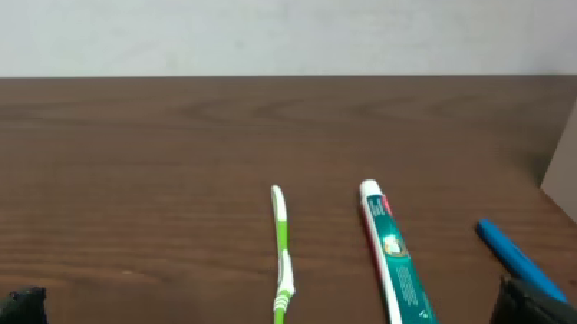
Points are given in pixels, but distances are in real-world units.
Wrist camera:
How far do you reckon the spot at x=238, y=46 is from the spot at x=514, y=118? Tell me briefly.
They're about 13.5 in apart.
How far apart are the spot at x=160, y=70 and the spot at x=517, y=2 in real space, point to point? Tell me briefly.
That's roughly 18.5 in.
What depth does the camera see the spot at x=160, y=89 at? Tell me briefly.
Approximately 22.4 in.
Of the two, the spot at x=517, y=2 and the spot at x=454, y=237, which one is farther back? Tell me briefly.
That would be the spot at x=517, y=2.
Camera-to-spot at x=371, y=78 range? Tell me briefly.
Close to 24.9 in.
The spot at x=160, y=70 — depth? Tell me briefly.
The depth is 23.4 in.
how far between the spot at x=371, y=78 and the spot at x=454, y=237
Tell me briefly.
Best guess: 12.2 in.
